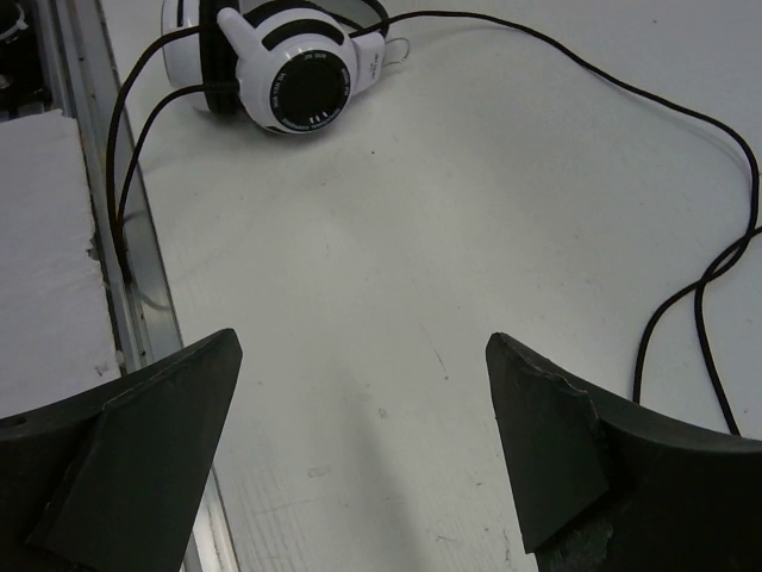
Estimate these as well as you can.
distance camera the headphones at column 298, row 68
Give it in m. Reply in plain English.

The headphones at column 298, row 68 appears at a camera distance of 0.332 m.

Is the target, the headphones at column 298, row 68, left or right of where the fingers are? Reply in plain English.

The side of the gripper that the headphones at column 298, row 68 is on is the left.

